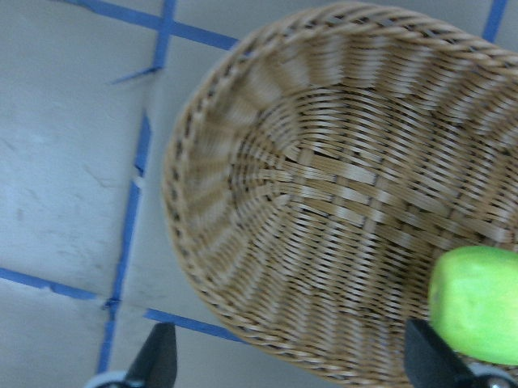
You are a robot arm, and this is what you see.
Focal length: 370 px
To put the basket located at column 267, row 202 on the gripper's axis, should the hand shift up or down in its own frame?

In the tool frame, pointing straight at the basket located at column 267, row 202 requires the gripper to move up.

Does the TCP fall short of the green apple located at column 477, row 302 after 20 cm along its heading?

no

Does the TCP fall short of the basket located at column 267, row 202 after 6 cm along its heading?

yes

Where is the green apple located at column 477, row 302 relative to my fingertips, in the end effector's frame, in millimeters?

Go 131 mm to the right, 22 mm down and 85 mm forward.

